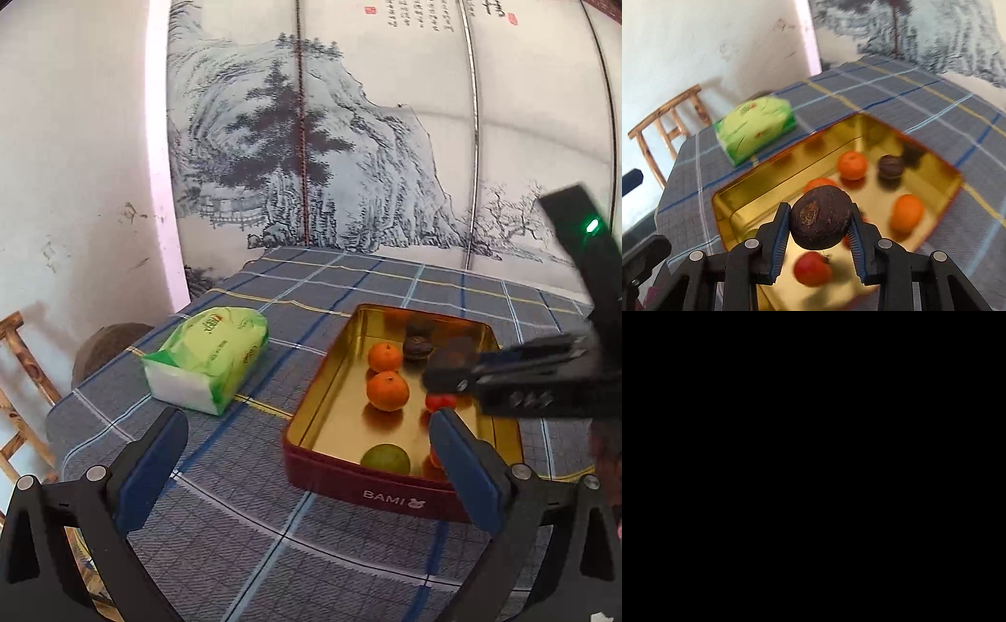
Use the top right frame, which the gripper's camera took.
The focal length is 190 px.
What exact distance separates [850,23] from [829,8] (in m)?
0.139

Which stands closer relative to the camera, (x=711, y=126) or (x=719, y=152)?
(x=719, y=152)

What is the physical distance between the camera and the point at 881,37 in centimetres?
62.5

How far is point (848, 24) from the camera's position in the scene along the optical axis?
2.265ft

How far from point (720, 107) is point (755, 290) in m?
1.017

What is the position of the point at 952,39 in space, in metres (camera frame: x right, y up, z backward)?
(0.455, 0.389, -0.406)

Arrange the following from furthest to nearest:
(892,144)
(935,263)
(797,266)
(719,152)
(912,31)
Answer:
(912,31)
(719,152)
(892,144)
(797,266)
(935,263)

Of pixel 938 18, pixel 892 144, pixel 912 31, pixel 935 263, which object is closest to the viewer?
pixel 935 263

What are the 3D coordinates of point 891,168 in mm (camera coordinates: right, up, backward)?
(94, -15, -217)

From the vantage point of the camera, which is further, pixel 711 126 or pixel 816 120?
pixel 711 126

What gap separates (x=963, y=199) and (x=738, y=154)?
336mm

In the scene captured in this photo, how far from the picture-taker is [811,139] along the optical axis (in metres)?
0.242

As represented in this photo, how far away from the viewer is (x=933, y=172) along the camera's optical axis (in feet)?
0.647

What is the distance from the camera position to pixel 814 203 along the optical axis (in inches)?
4.16

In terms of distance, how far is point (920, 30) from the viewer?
48.0 centimetres

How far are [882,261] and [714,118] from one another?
1.043 m

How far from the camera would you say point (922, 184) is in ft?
0.705

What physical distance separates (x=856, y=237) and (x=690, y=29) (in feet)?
3.289

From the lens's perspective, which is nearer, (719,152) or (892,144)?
(892,144)

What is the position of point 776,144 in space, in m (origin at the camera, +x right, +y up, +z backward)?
(-0.064, 0.018, -0.320)

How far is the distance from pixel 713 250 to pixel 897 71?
0.610 metres

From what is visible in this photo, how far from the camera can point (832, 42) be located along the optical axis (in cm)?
84.3

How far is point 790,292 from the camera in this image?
15.0 cm
